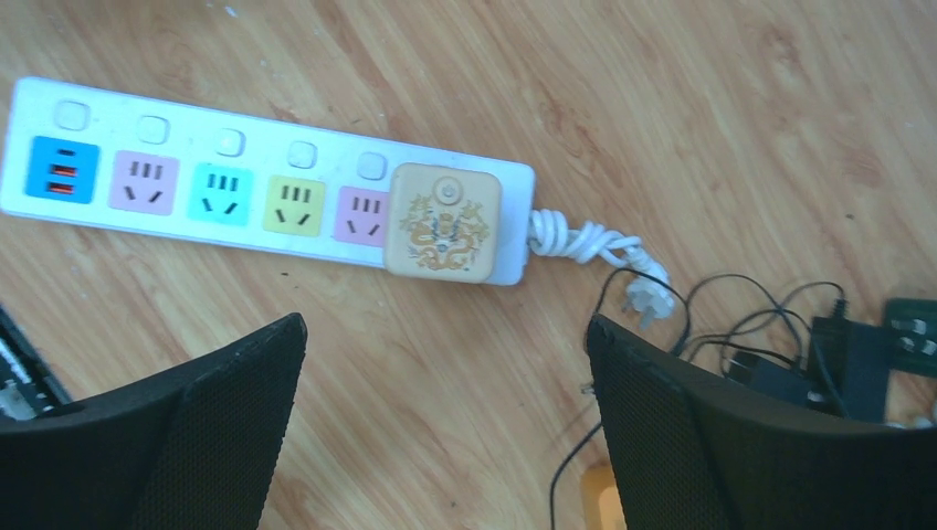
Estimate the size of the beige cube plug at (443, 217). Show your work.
True span ~ 5.5 cm
Opposite edges: (437, 278), (449, 168)
Span in the image = sqrt((449 - 437)**2 + (278 - 168)**2) = 111 px
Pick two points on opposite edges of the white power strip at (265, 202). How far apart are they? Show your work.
True span ~ 7.7 cm
Opposite edges: (258, 250), (279, 121)
Span in the image = sqrt((279 - 258)**2 + (250 - 121)**2) = 131 px
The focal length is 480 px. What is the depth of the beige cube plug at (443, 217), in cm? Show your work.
Distance = focal length * true span / span in the image = 480 * 5.5 / 111 = 23.8 cm
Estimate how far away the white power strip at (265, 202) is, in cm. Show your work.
Distance = focal length * true span / span in the image = 480 * 7.7 / 131 = 28.2 cm
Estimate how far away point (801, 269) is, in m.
0.370
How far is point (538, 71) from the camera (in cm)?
33.9
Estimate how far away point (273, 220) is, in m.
0.280
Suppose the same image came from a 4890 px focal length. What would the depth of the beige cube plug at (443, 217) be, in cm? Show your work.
Distance = focal length * true span / span in the image = 4890 * 5.5 / 111 = 242.3 cm
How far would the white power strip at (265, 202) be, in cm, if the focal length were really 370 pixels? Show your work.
Distance = focal length * true span / span in the image = 370 * 7.7 / 131 = 21.7 cm
